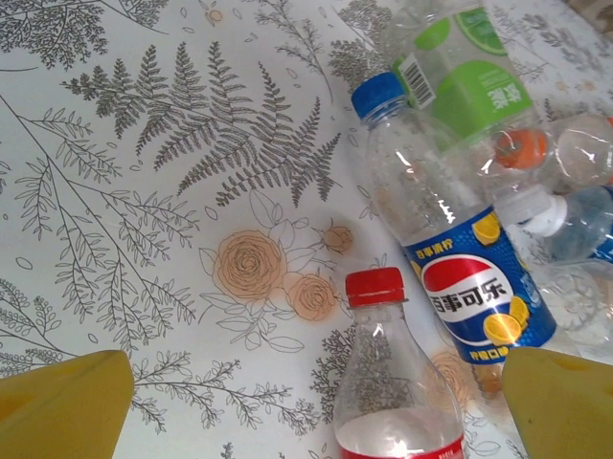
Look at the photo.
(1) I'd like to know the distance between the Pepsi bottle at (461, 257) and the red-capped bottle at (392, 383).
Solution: 74 millimetres
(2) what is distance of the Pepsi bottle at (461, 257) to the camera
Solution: 196 millimetres
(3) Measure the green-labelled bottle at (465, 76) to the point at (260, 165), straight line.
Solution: 136 millimetres
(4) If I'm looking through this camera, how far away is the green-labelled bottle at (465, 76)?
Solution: 225 millimetres
